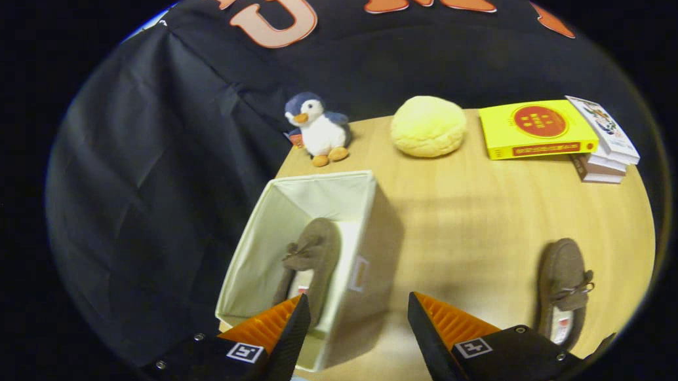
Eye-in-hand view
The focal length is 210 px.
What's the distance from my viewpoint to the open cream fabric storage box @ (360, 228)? around 0.216 metres
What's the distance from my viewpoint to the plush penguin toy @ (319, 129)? around 0.525 metres
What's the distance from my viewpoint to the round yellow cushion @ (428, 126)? around 0.368 metres
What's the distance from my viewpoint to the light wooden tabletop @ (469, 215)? around 0.321 metres
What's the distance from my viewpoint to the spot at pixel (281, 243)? around 0.373 metres
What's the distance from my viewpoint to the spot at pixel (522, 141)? around 0.288 metres
